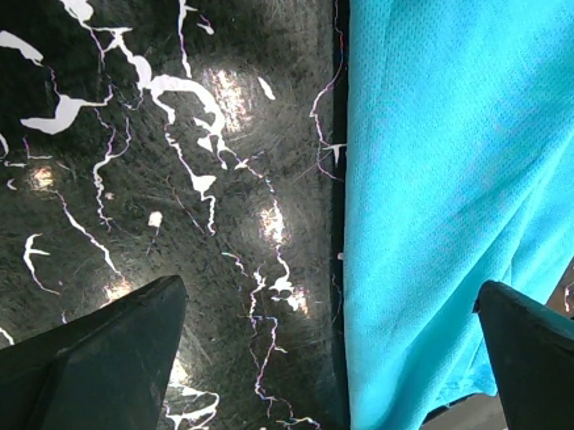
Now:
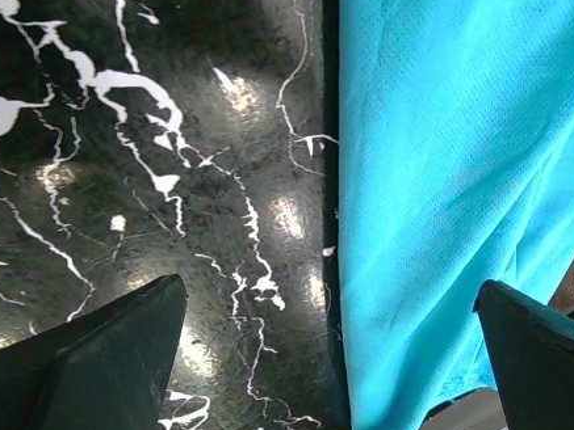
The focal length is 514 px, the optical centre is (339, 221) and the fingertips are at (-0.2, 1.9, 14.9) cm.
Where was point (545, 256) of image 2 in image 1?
[538, 267]
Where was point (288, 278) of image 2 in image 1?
[303, 280]
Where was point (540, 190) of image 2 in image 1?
[535, 205]
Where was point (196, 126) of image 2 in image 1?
[236, 130]
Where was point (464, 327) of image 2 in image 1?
[462, 334]
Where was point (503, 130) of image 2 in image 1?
[502, 150]
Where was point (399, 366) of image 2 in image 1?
[400, 372]
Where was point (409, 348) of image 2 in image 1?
[409, 354]
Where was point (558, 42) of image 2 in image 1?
[556, 69]
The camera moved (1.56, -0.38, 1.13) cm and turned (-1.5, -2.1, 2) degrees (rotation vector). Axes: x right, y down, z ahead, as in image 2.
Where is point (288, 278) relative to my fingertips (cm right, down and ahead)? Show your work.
Same point in image 1: (303, 280)
Lens distortion: small
Without the rotation = (303, 280) rotated by (1.5, 2.1, -2) degrees = (324, 267)
Shift in x = 324 - 288 = 36 px
Pixels from centre = 324 - 339 = -15 px
Depth = (focal length × move right - pixels from centre × move ahead) / shift = (514 × 1.56 - (-15) × 1.13) / 36 = (801.84 - (-16.95)) / 36 = 818.79 / 36 = 22.7 cm
Right of the camera = (x - centre x) × depth / focal length = (288 - 339) × 22.7 / 514 = -2.3 cm
Down from the camera = (y - centre y) × depth / focal length = (278 - 221) × 22.7 / 514 = 2.5 cm
From the fingertips = (right, down, depth) - fingertips = (-2.3, 2.5, 22.7) - (-0.2, 1.9, 14.9) = (-2.1, 0.6, 7.8) cm
Is that point where the fingertips would close? no
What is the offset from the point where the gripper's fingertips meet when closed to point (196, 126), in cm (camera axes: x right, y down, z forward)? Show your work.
Same point in image 1: (236, 130)
Lens distortion: small
Without the rotation = (236, 130) rotated by (1.5, 2.1, -2) degrees = (252, 120)
Shift in x = 252 - 196 = 56 px
Pixels from centre = 252 - 339 = -87 px
Depth = (focal length × move right - pixels from centre × move ahead) / shift = (514 × 1.56 - (-87) × 1.13) / 56 = (801.84 - (-98.31)) / 56 = 900.15 / 56 = 16.1 cm
Right of the camera = (x - centre x) × depth / focal length = (196 - 339) × 16.1 / 514 = -4.5 cm
Down from the camera = (y - centre y) × depth / focal length = (126 - 221) × 16.1 / 514 = -3.0 cm
From the fingertips = (right, down, depth) - fingertips = (-4.5, -3.0, 16.1) - (-0.2, 1.9, 14.9) = (-4.3, -4.9, 1.2) cm
Is that point where the fingertips would close? no
